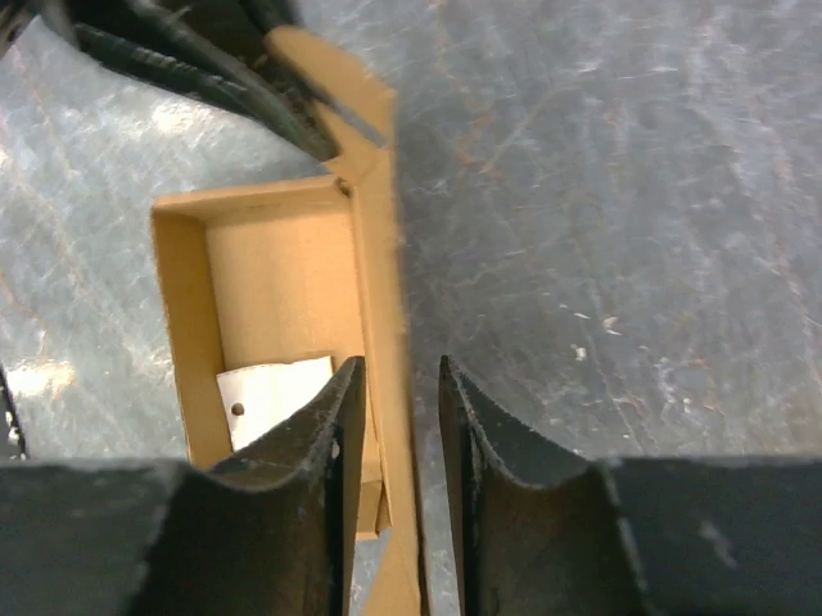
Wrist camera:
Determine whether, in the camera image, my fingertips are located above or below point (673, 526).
above
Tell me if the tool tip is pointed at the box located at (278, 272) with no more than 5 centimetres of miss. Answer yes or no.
no
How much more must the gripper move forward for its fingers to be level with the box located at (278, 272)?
0.119 metres
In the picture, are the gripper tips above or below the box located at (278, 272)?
below
